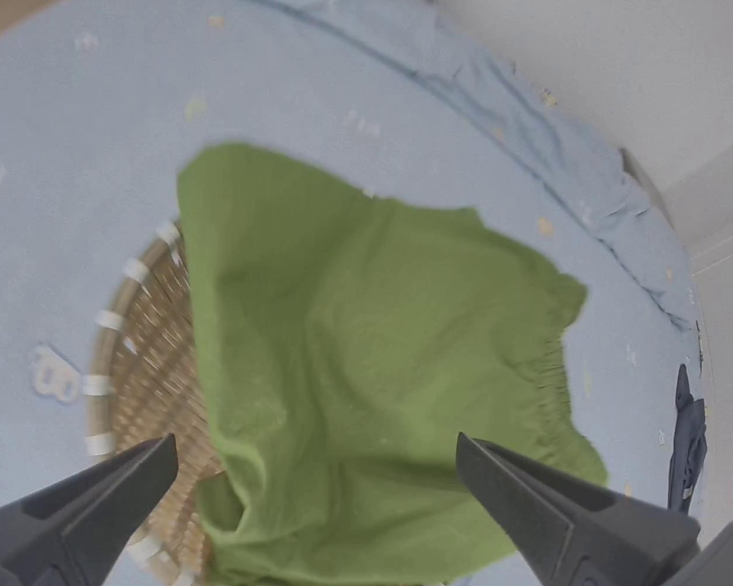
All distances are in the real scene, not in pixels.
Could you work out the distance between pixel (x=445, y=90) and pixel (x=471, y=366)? about 50.8 cm
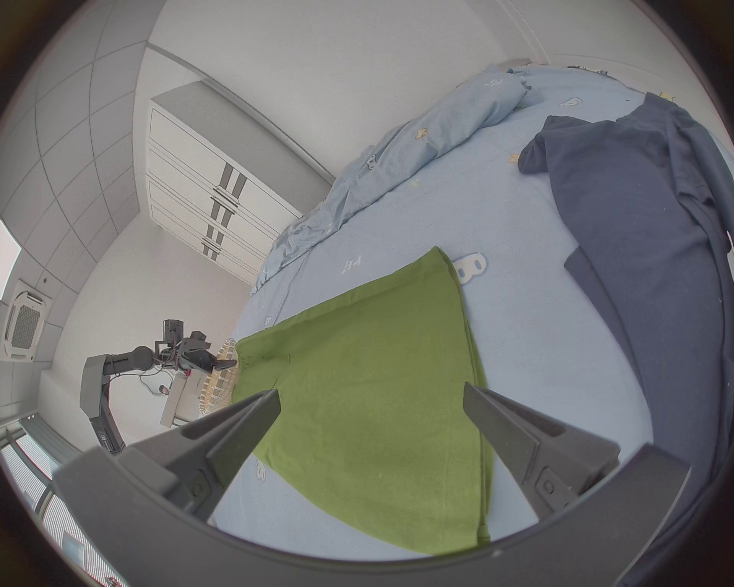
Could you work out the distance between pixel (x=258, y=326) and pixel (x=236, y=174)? about 111.1 cm
